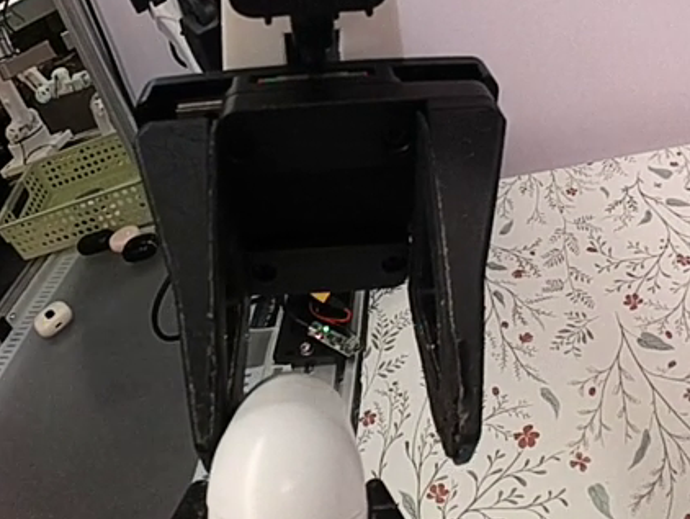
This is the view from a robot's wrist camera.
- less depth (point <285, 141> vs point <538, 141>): point <285, 141>
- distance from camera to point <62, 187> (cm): 96.0
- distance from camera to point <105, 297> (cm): 68.2
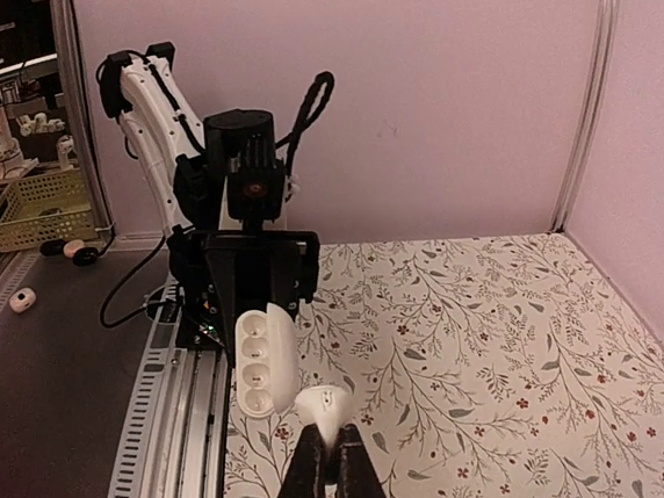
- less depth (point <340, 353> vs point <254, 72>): point <340, 353>
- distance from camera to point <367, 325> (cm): 58.1
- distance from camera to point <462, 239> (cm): 77.7
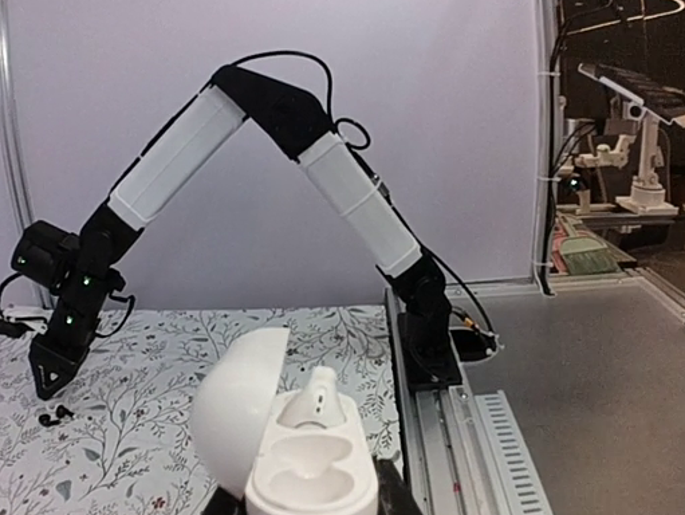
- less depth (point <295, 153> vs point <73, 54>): point <295, 153>
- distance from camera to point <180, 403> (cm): 54.0
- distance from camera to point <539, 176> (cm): 74.9
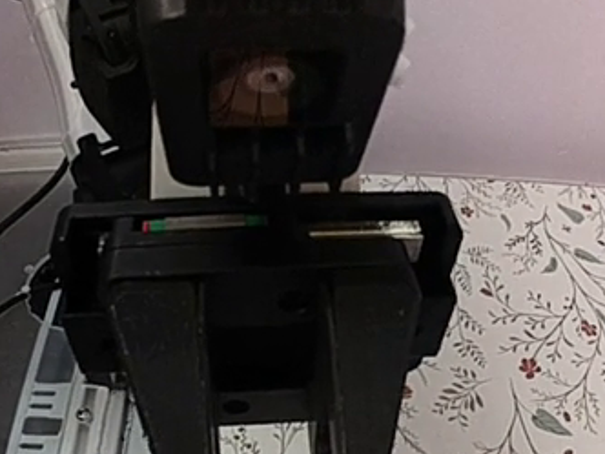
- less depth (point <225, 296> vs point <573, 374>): point <225, 296>
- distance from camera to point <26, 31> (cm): 55.7
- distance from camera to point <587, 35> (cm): 57.6
